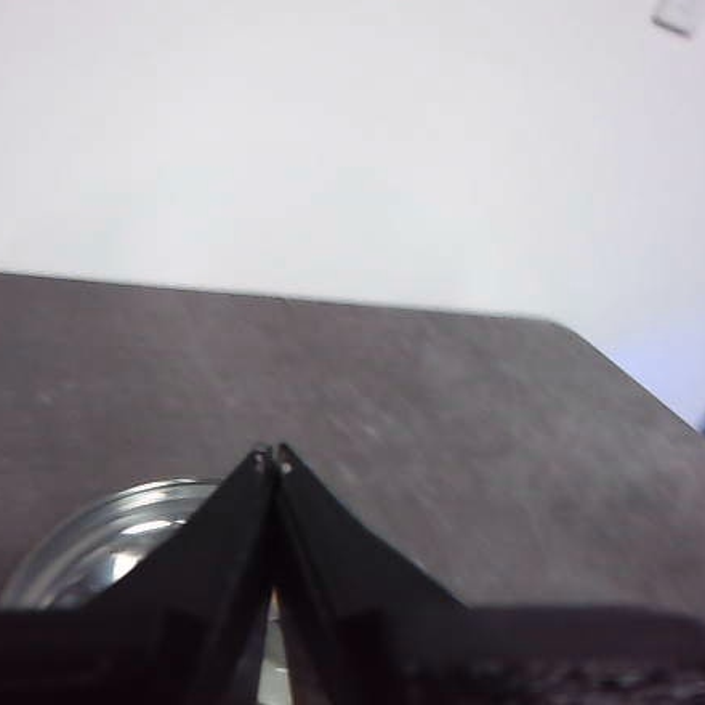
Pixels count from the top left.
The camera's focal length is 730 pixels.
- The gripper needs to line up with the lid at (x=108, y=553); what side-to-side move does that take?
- Left 0.082 m.
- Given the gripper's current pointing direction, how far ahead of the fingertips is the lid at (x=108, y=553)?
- Approximately 0.189 m.
